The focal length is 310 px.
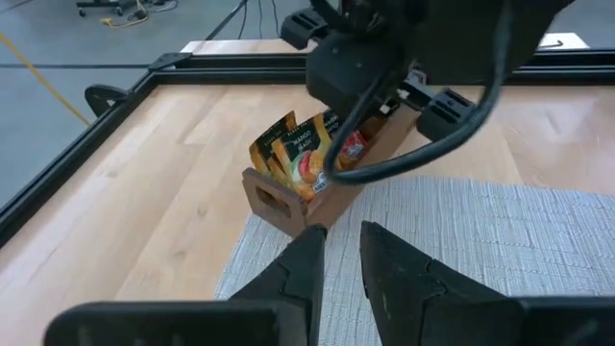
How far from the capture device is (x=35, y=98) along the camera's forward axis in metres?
2.370

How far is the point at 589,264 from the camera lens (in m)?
0.254

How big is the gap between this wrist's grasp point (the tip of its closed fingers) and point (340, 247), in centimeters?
18.5

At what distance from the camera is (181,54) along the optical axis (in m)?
0.573

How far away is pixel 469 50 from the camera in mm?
157

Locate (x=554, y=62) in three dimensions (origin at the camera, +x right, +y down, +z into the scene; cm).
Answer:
(36.1, -16.7, 45.4)

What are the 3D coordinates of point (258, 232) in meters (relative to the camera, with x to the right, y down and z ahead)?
(-0.051, 0.055, 0.308)

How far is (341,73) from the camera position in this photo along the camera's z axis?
210 mm

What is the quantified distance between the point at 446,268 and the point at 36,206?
0.450 meters

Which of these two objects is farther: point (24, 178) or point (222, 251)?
point (24, 178)

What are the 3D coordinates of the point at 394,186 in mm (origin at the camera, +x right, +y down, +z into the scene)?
(90, 11, 333)

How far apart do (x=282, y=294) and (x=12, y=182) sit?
2.316m

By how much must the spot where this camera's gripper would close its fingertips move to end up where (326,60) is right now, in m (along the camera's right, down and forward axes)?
(0.001, -0.099, 0.105)

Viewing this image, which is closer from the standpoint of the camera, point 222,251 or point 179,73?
point 222,251

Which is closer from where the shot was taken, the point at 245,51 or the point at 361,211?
the point at 361,211

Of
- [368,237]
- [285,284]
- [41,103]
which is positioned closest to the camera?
[285,284]

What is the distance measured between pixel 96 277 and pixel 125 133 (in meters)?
0.236

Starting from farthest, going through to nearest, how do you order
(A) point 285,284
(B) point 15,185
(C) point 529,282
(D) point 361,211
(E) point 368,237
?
(B) point 15,185 → (D) point 361,211 → (C) point 529,282 → (E) point 368,237 → (A) point 285,284

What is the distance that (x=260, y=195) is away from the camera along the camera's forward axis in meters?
0.286

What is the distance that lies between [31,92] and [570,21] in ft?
13.995

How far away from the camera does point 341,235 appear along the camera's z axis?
0.971ft

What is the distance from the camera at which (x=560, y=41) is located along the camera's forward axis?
52.0cm

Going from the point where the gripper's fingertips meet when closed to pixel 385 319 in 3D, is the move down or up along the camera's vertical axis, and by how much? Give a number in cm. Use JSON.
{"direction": "down", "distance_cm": 1.8}

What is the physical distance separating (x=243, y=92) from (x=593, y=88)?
50.2 centimetres

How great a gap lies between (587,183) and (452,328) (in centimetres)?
37.0

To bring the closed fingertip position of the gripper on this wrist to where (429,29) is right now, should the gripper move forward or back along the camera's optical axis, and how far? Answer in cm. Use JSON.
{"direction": "forward", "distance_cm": 4.1}

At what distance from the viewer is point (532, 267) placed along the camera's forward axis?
25.7 centimetres
